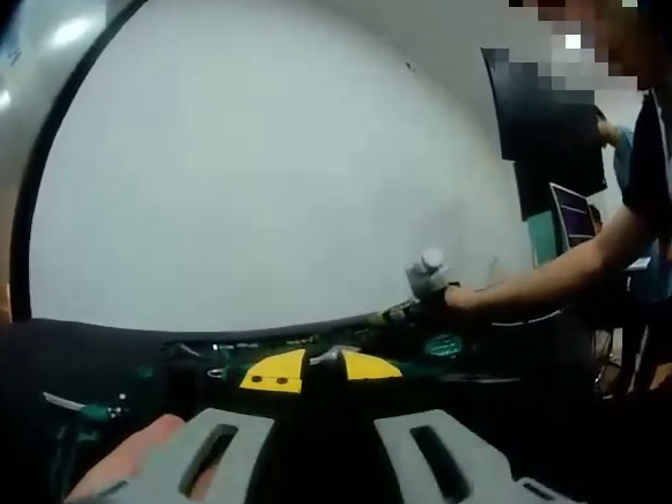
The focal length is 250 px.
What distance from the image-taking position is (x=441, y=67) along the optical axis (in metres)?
1.41

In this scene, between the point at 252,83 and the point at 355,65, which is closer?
the point at 252,83

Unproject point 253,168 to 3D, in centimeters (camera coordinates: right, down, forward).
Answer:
(-24.0, -24.4, 65.8)

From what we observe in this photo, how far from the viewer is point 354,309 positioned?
817 millimetres

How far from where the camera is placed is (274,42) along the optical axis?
72.1 centimetres

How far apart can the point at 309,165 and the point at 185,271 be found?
0.50m

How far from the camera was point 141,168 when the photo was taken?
46.5 centimetres

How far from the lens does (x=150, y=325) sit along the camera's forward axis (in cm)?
45.7

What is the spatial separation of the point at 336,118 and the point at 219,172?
0.52 meters

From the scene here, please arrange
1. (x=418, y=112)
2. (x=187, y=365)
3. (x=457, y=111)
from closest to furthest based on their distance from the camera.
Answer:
(x=187, y=365), (x=418, y=112), (x=457, y=111)

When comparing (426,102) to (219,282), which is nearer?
(219,282)

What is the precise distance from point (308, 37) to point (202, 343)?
4.154 ft

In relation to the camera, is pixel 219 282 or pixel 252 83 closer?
pixel 219 282

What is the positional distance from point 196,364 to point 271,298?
1.402 ft

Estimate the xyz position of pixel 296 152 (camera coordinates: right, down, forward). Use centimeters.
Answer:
(-12.8, -32.6, 74.5)

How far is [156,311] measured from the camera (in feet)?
1.55

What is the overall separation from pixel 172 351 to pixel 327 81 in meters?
1.07

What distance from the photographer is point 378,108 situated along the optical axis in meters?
1.02

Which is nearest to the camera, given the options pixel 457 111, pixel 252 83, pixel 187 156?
pixel 187 156

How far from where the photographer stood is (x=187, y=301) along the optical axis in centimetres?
52.5

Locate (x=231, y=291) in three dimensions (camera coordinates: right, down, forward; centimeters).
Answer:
(-27.2, 10.6, 59.5)

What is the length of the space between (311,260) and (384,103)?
2.927ft

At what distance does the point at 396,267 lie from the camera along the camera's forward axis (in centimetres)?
95.2
